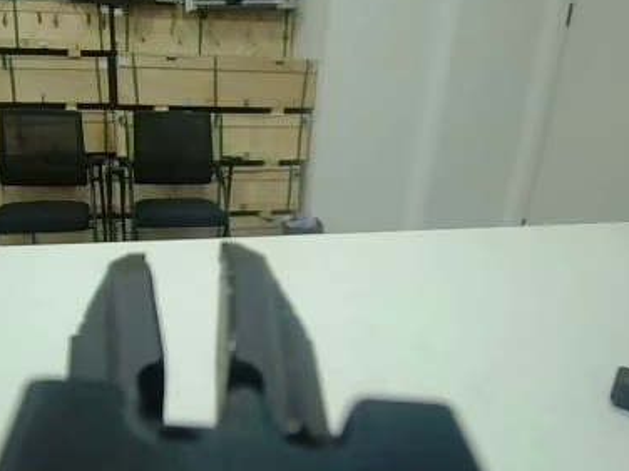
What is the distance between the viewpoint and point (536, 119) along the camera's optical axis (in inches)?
104.07

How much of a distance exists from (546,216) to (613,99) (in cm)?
53.4

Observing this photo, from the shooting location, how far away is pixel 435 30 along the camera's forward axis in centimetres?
263.0

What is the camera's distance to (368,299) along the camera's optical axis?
1.582 feet

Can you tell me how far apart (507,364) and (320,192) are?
8.092 ft

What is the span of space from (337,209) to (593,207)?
1.123 m

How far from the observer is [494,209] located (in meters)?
2.738

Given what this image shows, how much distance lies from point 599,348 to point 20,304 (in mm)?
474

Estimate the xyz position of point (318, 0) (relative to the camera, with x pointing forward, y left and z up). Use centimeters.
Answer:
(273.6, -0.3, 118.4)

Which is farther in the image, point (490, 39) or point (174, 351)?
point (490, 39)

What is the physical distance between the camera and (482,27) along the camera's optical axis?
102.00 inches

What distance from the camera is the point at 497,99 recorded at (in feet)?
8.667

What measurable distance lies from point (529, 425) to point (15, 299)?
0.411 meters

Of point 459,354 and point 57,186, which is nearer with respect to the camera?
point 459,354

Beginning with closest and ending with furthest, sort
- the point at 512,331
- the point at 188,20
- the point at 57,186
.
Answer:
the point at 512,331 → the point at 57,186 → the point at 188,20

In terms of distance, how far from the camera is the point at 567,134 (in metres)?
2.484

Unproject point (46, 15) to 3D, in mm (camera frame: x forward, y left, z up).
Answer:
(2680, 1484, 1237)

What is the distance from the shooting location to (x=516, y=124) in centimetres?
265.2

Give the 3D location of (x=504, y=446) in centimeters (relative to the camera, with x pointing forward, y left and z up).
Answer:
(28.0, -10.2, -11.5)

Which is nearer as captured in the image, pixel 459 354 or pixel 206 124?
pixel 459 354

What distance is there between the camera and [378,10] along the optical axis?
2625mm

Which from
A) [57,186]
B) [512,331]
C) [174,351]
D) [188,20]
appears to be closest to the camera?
[174,351]

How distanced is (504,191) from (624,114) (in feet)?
1.945
